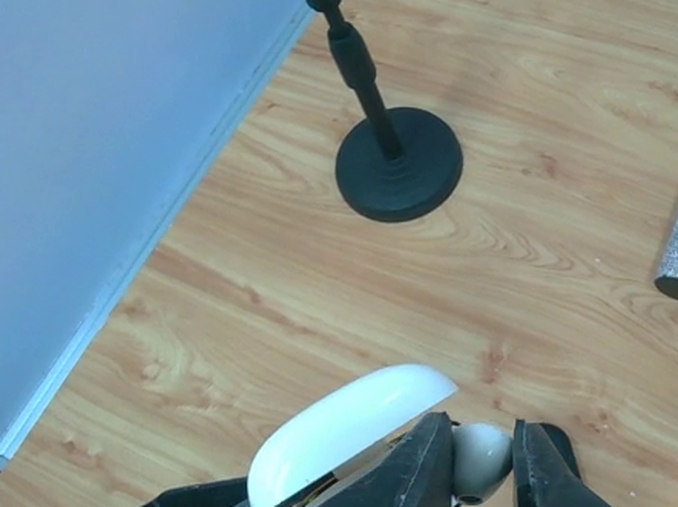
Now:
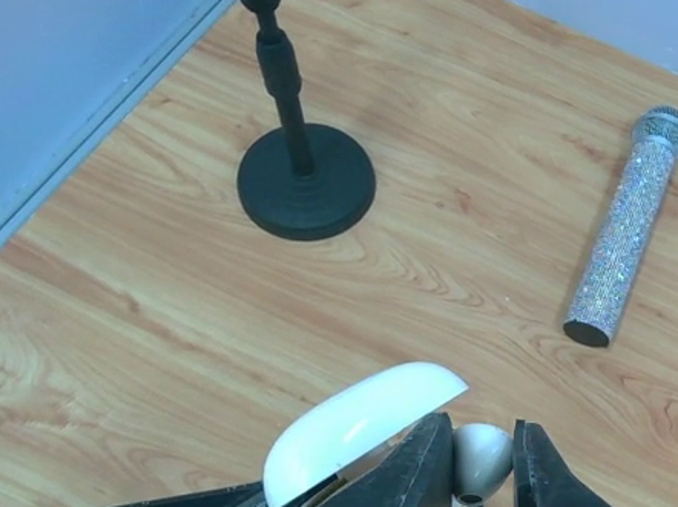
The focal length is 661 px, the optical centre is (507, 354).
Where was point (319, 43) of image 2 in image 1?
[402, 27]
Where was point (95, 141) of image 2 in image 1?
[216, 152]
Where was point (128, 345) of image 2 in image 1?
[253, 333]
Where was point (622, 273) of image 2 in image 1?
out of view
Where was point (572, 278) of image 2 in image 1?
[664, 231]
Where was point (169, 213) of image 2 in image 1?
[280, 210]
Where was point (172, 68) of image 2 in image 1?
[275, 73]
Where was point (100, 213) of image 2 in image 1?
[223, 216]
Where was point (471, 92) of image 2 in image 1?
[553, 52]
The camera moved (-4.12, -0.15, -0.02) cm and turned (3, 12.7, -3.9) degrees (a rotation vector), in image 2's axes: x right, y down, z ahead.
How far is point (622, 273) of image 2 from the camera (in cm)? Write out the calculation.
In image 1: out of view, so can't triangulate
Depth by eye ~ 50.8 cm
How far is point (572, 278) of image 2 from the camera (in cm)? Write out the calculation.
In image 1: (664, 231)
Lens distortion: small
With the camera's turn undone = (664, 231) rotated by (-3, -12.7, 3.9) degrees = (521, 275)
Disparity in x = 521 - 572 = -51 px
Pixels from centre = 521 - 507 = 14 px
Depth = (focal length * move right - pixels from centre * move ahead) / disparity = (661 * (-4.12) - 14 * (-0.02)) / (-51) = (-2723.32 - (-0.28)) / (-51) = -2723.04 / (-51) = 53.4 cm
